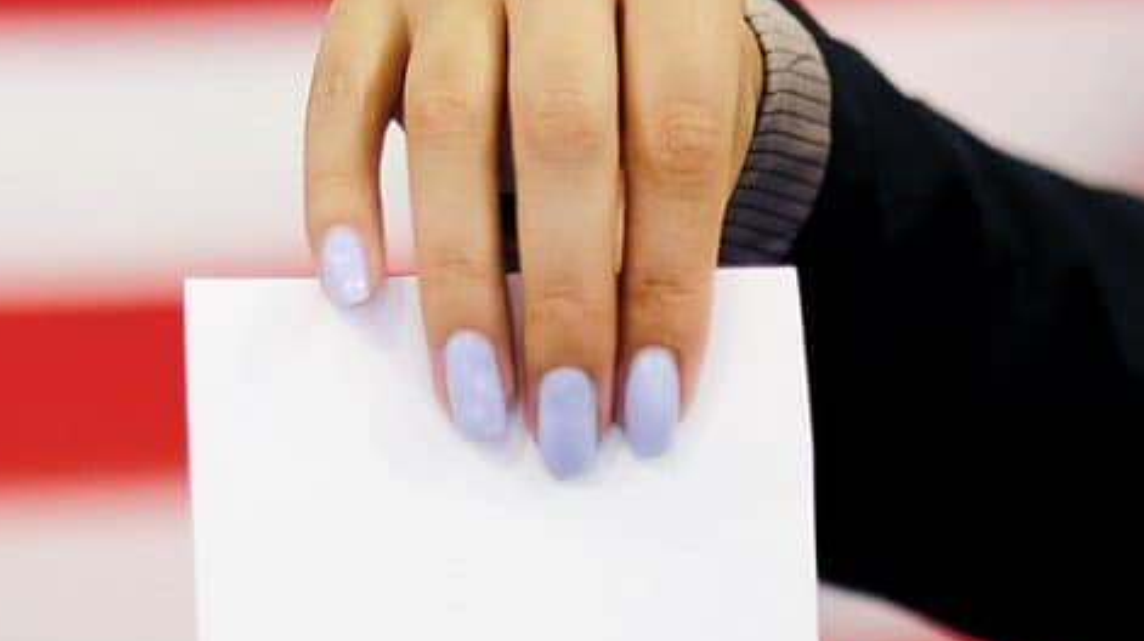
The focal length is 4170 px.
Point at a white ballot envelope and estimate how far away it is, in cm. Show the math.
Position in the image: (494, 562)
Edges: (197, 513), (812, 613)
Size in the image = sqrt((812 - 197)**2 + (613 - 513)**2) = 623 px
Real size ~ 10.8 cm
Distance from the camera = focal length * real size / size in the image = 4170 * 10.8 / 623 = 72.3 cm
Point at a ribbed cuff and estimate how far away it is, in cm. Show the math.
Position in the image: (780, 139)
Edges: (763, 263), (788, 8)
Size in the image = sqrt((788 - 763)**2 + (263 - 8)**2) = 256 px
Real size ~ 5.5 cm
Distance from the camera = focal length * real size / size in the image = 4170 * 5.5 / 256 = 89.6 cm
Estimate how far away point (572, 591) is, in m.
0.72
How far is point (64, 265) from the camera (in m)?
1.28
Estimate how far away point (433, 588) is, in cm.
71.6
